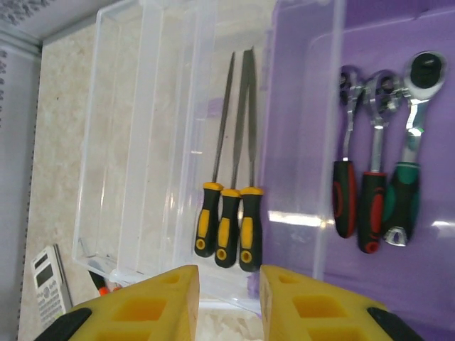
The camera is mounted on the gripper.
- Which side edge, right or left, could the red-and-black handle @ (x=368, y=223) reach with the shorter sideways trip?
- right
- If I put my fingers on the right side of the red-and-black handle @ (x=368, y=223), from the camera's view, are they between the red-and-black handle @ (x=368, y=223) and the black-and-yellow screwdriver @ (x=207, y=222)?
- no
